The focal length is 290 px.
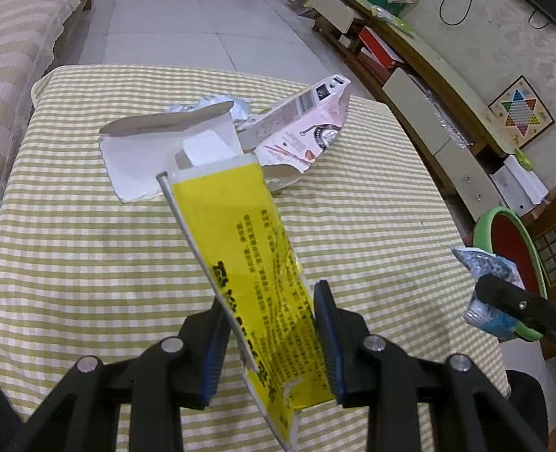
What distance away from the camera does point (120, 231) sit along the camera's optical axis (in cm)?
20.1

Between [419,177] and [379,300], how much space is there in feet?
0.741

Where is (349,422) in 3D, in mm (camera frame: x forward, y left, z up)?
(190, -57, -159)

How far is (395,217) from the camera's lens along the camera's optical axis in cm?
32.5

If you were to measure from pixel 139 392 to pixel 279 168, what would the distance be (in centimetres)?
21.3

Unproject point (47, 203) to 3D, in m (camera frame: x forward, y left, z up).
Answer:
(0.182, 0.189, 0.017)

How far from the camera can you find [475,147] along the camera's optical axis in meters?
1.030

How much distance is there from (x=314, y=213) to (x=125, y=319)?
0.630 ft

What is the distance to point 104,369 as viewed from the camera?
6.5cm

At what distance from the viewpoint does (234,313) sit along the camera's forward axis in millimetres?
89

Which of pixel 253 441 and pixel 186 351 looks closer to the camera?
pixel 186 351

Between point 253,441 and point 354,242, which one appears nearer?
point 253,441

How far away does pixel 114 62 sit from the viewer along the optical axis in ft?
3.016

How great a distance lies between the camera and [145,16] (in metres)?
1.183

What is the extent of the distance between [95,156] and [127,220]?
75mm

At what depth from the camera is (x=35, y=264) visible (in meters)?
0.159

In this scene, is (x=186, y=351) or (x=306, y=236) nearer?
(x=186, y=351)

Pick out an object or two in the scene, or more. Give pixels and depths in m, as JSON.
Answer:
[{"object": "checked-cloth desk", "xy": [89, 250], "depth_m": 0.183}, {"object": "flattened yellow cardboard box", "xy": [259, 279], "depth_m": 0.098}]
